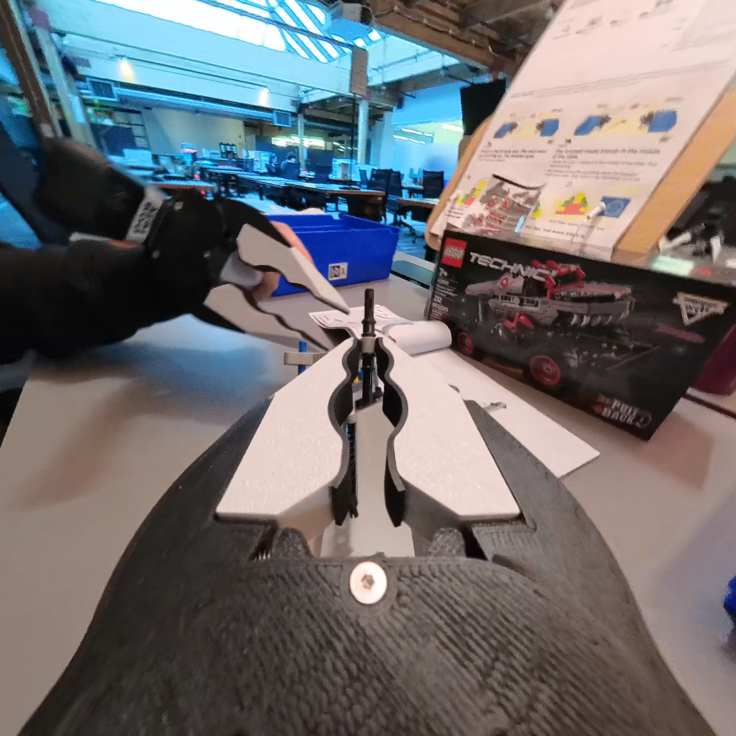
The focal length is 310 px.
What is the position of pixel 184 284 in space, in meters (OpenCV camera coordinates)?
(-0.143, -0.065, 0.240)

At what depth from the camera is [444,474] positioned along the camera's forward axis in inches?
2.82

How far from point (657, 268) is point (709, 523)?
18.9cm

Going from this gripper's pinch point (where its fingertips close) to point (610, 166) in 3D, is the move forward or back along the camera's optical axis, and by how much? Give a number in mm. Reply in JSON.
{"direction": "forward", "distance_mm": 218}

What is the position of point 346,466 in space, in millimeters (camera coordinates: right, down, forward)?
(-5, 23, 73)

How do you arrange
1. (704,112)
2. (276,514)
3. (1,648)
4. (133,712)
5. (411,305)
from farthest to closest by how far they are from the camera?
(411,305), (704,112), (1,648), (276,514), (133,712)

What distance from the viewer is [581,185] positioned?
38.9 cm

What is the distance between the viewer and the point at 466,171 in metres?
0.529

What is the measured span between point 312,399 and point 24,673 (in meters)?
0.179

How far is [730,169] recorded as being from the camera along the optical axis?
3208 millimetres

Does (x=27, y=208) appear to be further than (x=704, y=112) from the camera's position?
Yes

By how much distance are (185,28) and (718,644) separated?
7.682 metres

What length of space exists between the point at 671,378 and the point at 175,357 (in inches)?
18.68

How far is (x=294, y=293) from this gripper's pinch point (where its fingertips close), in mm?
436

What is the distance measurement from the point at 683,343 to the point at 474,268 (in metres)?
0.192

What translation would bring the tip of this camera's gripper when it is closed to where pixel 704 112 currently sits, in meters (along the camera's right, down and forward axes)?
(0.347, -0.249, 0.166)

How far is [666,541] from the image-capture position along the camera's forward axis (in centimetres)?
19.9

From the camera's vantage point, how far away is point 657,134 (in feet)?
1.126

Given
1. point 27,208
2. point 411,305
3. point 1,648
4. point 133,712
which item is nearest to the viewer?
point 133,712

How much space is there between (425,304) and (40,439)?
0.501 metres

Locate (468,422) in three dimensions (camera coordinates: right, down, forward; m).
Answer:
(0.028, 0.015, 0.086)

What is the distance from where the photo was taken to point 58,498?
0.197 m

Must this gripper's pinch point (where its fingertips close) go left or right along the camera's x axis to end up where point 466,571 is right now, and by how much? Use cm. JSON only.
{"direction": "right", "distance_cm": 1.6}

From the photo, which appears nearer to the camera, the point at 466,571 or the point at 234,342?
the point at 466,571

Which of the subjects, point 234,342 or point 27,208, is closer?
point 234,342

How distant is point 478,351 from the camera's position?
14.99 inches

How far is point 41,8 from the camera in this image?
3958 millimetres
